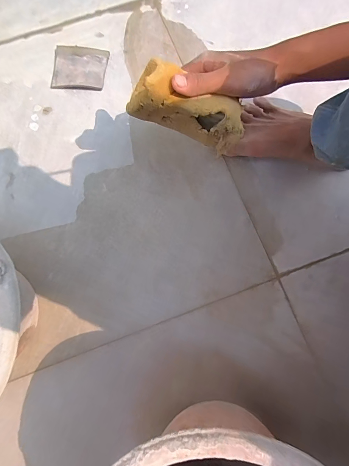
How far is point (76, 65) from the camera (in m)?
0.509
